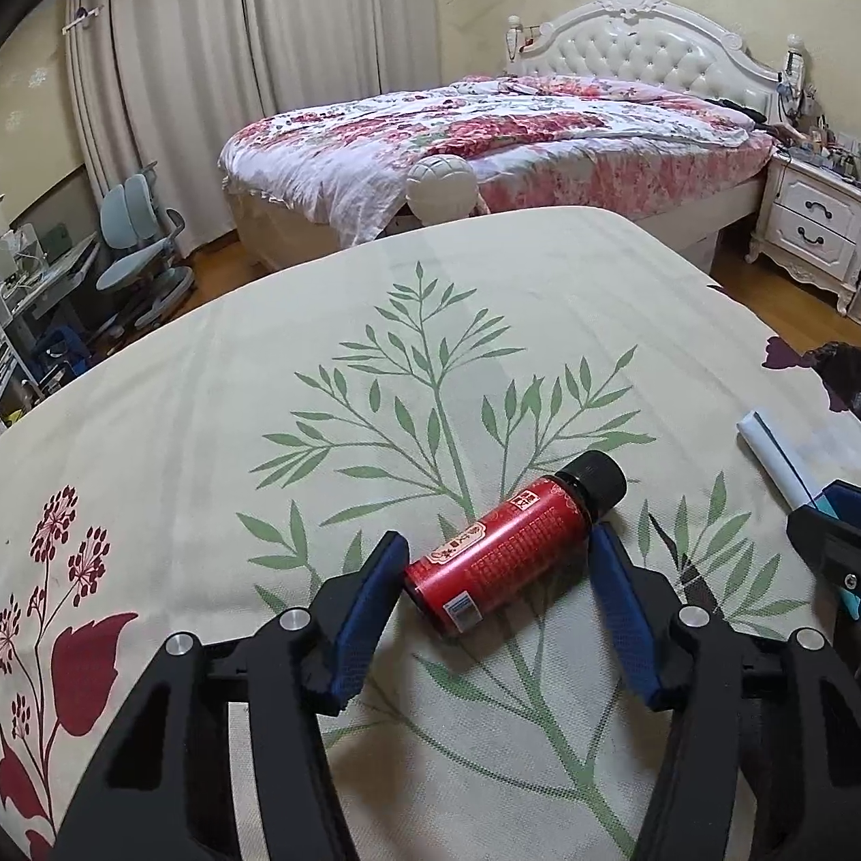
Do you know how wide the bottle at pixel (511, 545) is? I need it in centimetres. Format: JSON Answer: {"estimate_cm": 2.2}
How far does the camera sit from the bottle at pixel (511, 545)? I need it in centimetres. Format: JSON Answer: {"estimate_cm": 10.6}
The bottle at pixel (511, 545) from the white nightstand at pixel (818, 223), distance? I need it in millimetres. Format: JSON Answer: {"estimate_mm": 1895}
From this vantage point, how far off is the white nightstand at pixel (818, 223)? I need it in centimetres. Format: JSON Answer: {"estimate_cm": 114.6}
